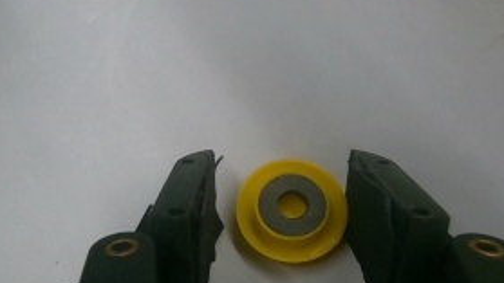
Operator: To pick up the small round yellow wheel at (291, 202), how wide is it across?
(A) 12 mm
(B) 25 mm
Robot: B
